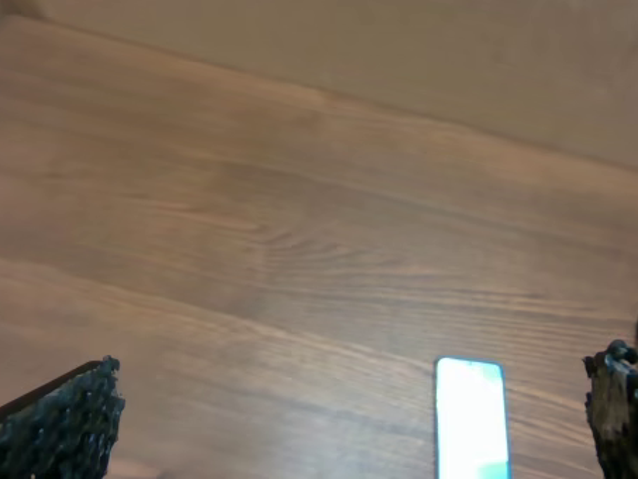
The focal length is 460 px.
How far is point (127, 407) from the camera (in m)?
0.456
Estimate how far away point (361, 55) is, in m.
0.645
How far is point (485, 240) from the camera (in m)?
0.610
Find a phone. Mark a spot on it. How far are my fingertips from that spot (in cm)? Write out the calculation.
Where the fingertips would meet: at (333, 388), depth ≈ 9.5 cm
Phone: at (472, 436), depth ≈ 48.3 cm
Forward = object depth - fingertip depth = 48.3 - 9.5 = 38.8 cm
Right of the fingertips ≈ 14.3 cm
Down from the fingertips ≈ 18.9 cm
Distance = √(forward² + right² + down²) = √(38.8² + 14.3² + 18.9²) = 45.5 cm
